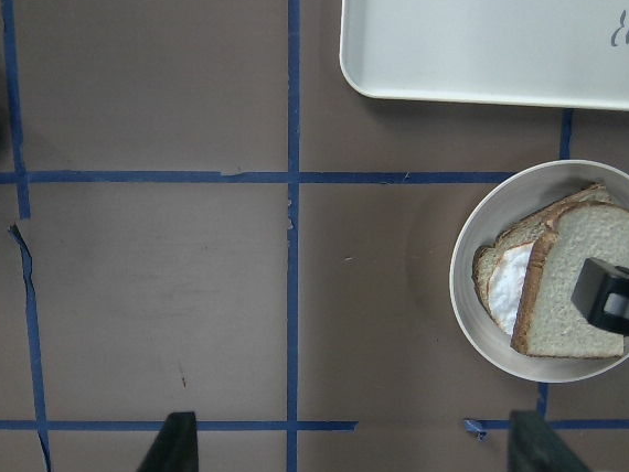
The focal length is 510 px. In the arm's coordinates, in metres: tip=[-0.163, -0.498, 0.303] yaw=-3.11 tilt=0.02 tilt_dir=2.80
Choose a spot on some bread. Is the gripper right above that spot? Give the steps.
Bread: at (590, 228)
Spot straight below the gripper: (318, 263)
Offset right in the image ≈ 0.225 m
Offset up in the image ≈ 0.031 m
Image right, in the arm's axes = (cos(yaw), sin(yaw)) = (cos(-3.11), sin(-3.11)) = (-1.000, -0.032)
Image up, in the arm's axes = (-sin(yaw), cos(yaw)) = (0.032, -1.000)
Move = offset right * image right + offset up * image up = 0.225 * (-1.000, -0.032) + 0.031 * (0.032, -1.000) = (-0.224, -0.038) m
Goal = tip + move = (-0.163, -0.498) + (-0.224, -0.038) = (-0.387, -0.536) m
Length of the move = sqrt((-0.224)^2 + (-0.038)^2) = 0.227 m
Lined up (within 0.02 m)? 0.227 >= 0.02, so no
